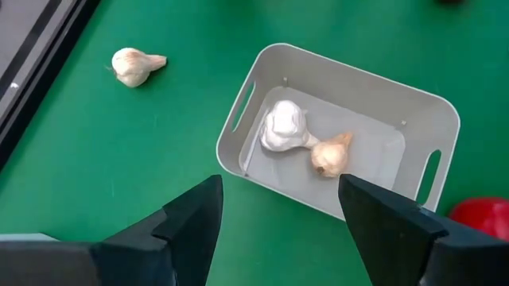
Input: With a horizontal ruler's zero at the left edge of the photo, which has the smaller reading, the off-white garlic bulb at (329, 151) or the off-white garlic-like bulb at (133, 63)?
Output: the off-white garlic-like bulb
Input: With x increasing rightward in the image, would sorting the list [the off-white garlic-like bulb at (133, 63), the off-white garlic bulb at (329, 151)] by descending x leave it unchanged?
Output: no
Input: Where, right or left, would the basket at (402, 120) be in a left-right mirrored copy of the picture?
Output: left
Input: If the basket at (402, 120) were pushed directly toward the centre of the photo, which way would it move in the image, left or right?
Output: left
